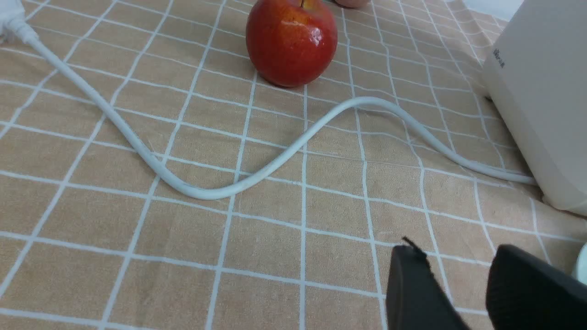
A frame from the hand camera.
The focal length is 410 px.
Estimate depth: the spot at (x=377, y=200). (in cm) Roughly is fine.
30
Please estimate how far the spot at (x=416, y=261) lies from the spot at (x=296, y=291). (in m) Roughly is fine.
0.13
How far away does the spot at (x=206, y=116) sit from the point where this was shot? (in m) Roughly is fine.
0.30
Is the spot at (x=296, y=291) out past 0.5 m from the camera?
nope
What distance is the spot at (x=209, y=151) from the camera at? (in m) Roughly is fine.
0.28
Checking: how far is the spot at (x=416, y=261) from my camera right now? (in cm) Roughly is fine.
10
